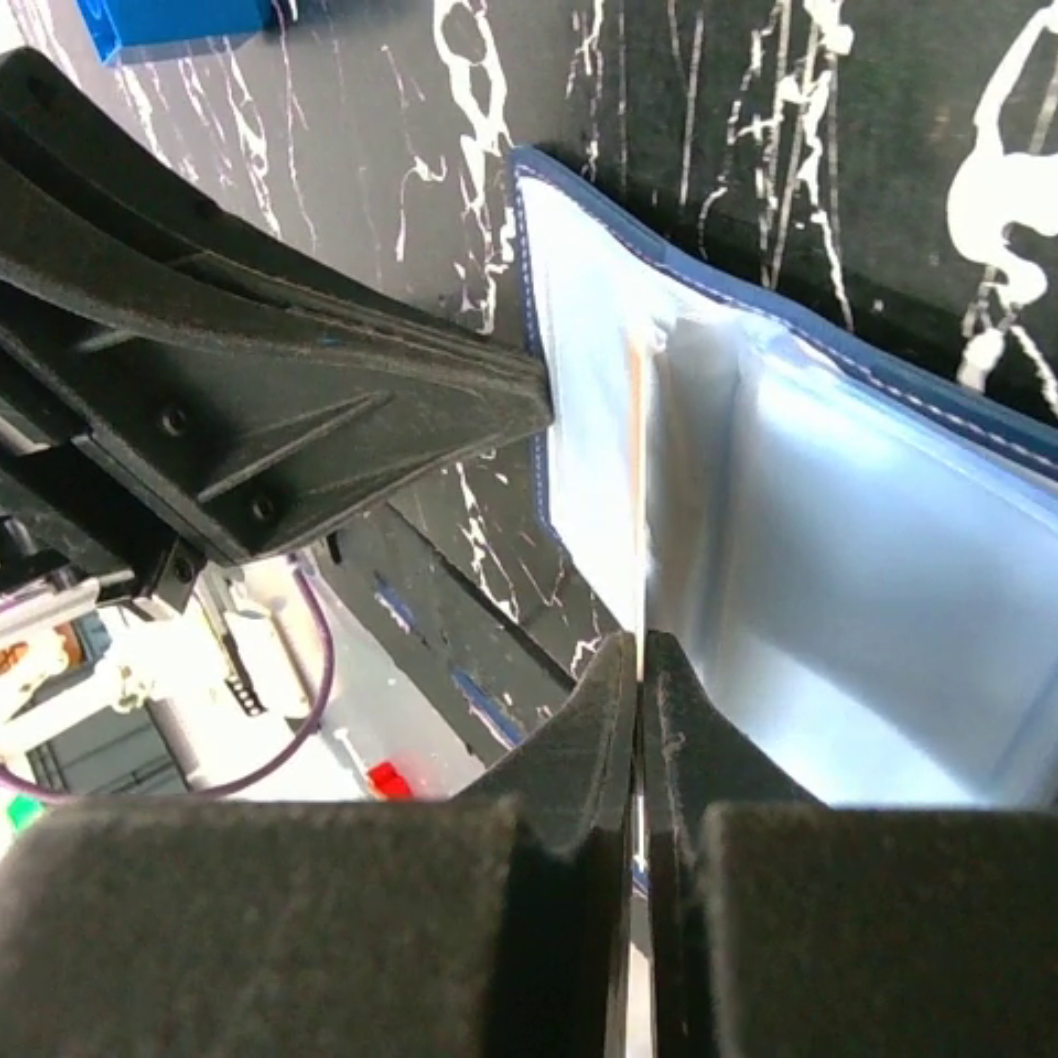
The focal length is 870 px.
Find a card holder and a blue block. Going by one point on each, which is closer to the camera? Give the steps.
Card holder: pixel (937, 600), depth ≈ 12.4 cm
Blue block: pixel (128, 31), depth ≈ 22.2 cm
Depths: 12.4 < 22.2
Answer: card holder
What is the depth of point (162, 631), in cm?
104.9
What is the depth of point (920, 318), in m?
0.12
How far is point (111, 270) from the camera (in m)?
0.16
